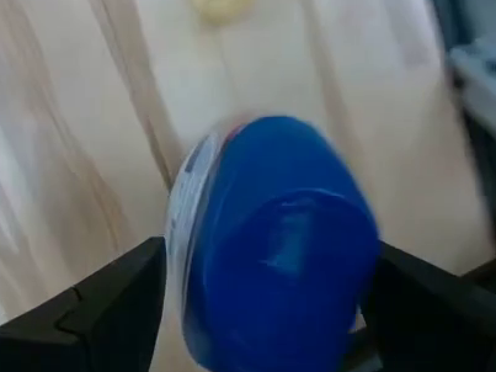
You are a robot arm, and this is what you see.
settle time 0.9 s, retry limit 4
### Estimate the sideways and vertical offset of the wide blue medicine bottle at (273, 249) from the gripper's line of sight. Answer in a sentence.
Depth aside, aligning with the wide blue medicine bottle at (273, 249) needs a move of 0.001 metres right and 0.016 metres up.

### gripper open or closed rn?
open, jaws apart

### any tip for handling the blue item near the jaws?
Grip it from both sides with moderate force so it doesn't slip or tip.

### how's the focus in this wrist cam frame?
It's soft and blurry overall, with little fine detail.

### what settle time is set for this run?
0.9 s

